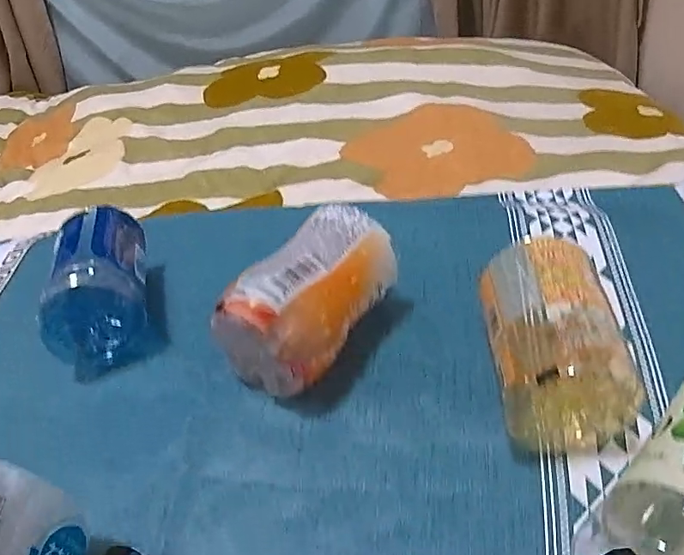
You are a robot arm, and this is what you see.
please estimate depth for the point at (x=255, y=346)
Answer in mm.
229 mm
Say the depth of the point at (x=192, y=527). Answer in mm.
206 mm
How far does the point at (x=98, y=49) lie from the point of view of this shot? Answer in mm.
1427 mm
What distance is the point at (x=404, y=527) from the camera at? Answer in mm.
195 mm
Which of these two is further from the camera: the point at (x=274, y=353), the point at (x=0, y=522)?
the point at (x=274, y=353)
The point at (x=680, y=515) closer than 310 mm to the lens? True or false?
true
